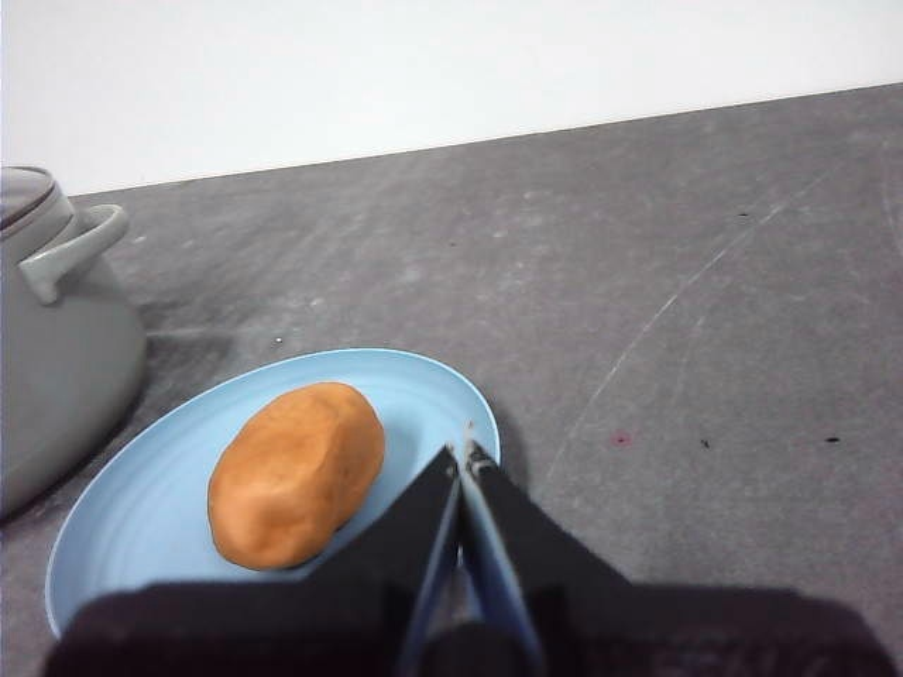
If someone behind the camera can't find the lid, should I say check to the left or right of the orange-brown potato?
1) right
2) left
2)
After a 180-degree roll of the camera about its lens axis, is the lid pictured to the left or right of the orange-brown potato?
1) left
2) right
2)
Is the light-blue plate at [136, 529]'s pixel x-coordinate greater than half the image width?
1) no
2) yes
1)
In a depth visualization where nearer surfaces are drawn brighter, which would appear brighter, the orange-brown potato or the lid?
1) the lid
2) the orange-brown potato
2)
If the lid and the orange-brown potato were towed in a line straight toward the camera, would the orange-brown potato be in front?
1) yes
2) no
1)
